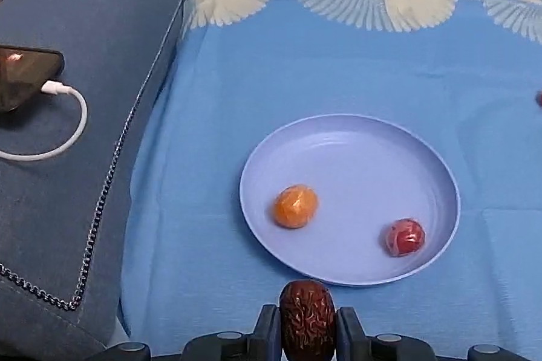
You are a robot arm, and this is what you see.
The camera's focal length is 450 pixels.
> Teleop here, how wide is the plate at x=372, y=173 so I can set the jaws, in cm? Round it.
20
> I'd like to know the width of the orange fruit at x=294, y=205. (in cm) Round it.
3
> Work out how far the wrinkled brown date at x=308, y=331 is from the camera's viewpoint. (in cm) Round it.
13
